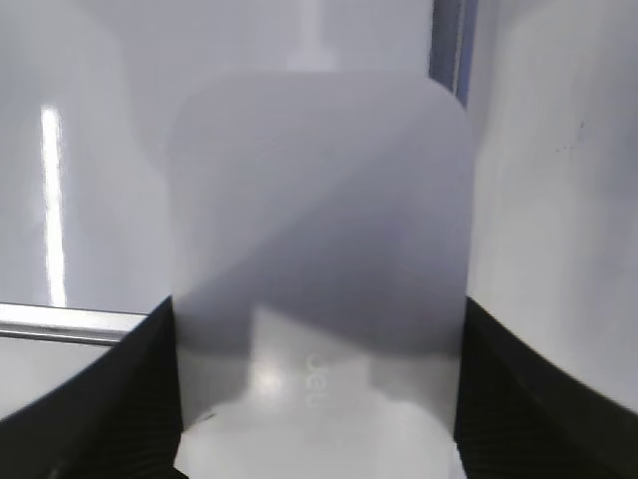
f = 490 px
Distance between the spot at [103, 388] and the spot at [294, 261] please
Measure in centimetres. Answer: They're about 4.1 centimetres apart.
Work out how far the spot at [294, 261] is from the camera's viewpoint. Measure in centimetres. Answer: Estimated at 10.2 centimetres.
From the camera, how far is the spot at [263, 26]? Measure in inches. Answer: Depth: 8.8 inches.
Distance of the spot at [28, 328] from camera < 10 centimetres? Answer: no
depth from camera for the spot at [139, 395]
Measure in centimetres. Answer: It's roughly 8.2 centimetres from the lens.
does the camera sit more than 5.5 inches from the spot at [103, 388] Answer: no
